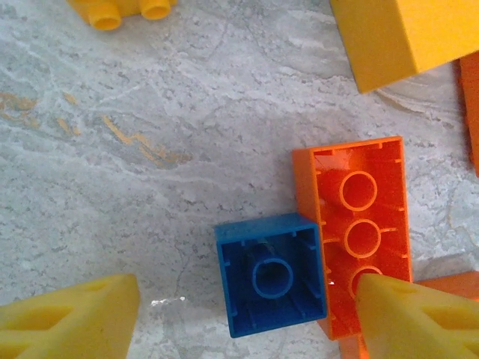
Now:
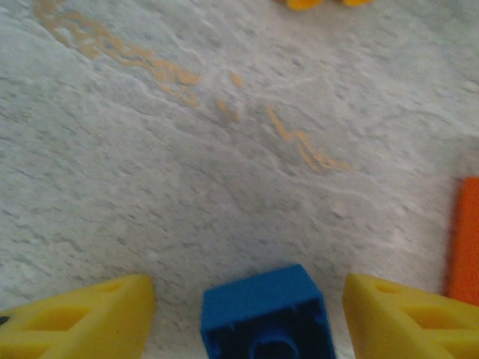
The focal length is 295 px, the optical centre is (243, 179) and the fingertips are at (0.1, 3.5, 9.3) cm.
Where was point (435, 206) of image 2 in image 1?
[279, 178]
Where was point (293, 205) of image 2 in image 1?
[146, 199]
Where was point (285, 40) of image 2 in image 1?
[108, 57]
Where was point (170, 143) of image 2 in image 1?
[21, 163]
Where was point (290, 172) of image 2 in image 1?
[136, 171]
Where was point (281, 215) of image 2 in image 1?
[137, 209]
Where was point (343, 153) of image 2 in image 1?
[182, 147]
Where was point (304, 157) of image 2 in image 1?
[147, 156]
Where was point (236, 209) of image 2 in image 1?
[94, 211]
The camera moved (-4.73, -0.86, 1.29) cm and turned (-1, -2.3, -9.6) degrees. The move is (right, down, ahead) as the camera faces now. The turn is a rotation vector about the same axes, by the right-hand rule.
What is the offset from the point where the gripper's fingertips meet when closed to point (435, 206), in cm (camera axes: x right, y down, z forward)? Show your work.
Match in image 1: (279, 178)
Lens distortion: small
Corrected for the turn = (279, 178) rotated by (1, 2.3, 9.6) degrees = (291, 180)
Parallax in x = 291 - 435 = -144 px
Pixels from centre = 291 - 243 = 48 px
Depth = (focal length * move right - pixels from centre * move ahead) / parallax = (295 * (-4.73) - 48 * 1.29) / (-144) = (-1395.35 - 61.92) / (-144) = -1457.27 / (-144) = 10.1 cm
Right of the camera = (x - centre x) * depth / focal length = (435 - 243) * 10.1 / 295 = 6.6 cm
Down from the camera = (y - centre y) * depth / focal length = (206 - 179) * 10.1 / 295 = 0.9 cm
Offset = (right, down, depth) - fingertips = (6.6, 0.9, 10.1) - (0.1, 3.5, 9.3) = (6.5, -2.6, 0.8) cm
Between the fingers? no
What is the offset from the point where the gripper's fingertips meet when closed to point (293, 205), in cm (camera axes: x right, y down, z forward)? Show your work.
Match in image 1: (146, 199)
Lens distortion: small
Corrected for the turn = (146, 199) rotated by (1, 2.3, 9.6) degrees = (157, 178)
Parallax in x = 157 - 293 = -136 px
Pixels from centre = 157 - 243 = -86 px
Depth = (focal length * move right - pixels from centre * move ahead) / parallax = (295 * (-4.73) - (-86) * 1.29) / (-136) = (-1395.35 - (-110.94)) / (-136) = -1284.41 / (-136) = 9.4 cm
Right of the camera = (x - centre x) * depth / focal length = (293 - 243) * 9.4 / 295 = 1.6 cm
Down from the camera = (y - centre y) * depth / focal length = (205 - 179) * 9.4 / 295 = 0.8 cm
Offset = (right, down, depth) - fingertips = (1.6, 0.8, 9.4) - (0.1, 3.5, 9.3) = (1.5, -2.7, 0.1) cm
Between the fingers? no
